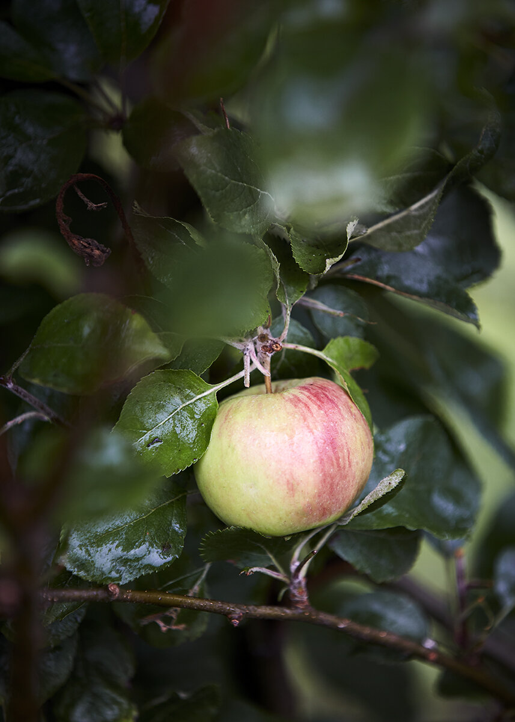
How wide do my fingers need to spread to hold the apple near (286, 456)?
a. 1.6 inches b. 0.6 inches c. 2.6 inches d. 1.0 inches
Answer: c
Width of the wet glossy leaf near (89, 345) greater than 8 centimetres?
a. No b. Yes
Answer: a
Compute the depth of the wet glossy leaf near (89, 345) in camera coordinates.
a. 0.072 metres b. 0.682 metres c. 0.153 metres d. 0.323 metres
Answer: d
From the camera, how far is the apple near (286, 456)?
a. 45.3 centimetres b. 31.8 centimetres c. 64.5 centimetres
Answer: b
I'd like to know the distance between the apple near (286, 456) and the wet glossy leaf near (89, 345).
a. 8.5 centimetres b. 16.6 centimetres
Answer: a
